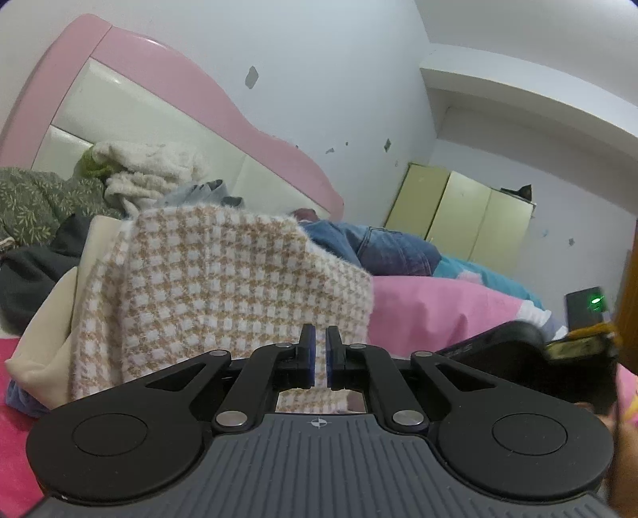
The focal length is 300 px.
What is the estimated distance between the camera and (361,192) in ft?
6.178

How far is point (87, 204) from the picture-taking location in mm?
453

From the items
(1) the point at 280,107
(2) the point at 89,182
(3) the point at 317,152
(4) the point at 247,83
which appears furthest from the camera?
(3) the point at 317,152

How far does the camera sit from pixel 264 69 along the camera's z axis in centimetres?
98.4

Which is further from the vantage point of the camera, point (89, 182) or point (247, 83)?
point (247, 83)

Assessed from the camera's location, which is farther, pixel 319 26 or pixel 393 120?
pixel 393 120

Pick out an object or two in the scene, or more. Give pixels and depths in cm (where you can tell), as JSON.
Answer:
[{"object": "fluffy white cloth", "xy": [147, 167], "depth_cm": 57.6}, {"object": "folded tan-and-white checked garment", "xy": [223, 287]}]

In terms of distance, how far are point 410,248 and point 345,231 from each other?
0.339ft

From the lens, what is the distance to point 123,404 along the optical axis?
5.8 centimetres

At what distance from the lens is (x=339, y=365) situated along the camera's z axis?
0.102 metres

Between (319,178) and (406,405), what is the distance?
4.729ft

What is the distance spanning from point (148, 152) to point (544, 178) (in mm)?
2897

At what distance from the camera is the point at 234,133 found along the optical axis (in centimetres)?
95.1

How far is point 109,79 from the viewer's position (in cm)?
52.4

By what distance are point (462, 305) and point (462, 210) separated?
6.291ft

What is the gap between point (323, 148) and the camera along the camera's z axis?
1.444 meters

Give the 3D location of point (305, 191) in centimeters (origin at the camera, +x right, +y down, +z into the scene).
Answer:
(-6.7, -32.2, 136.4)

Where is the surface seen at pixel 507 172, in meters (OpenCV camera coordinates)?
(1.731, -0.818, 2.264)
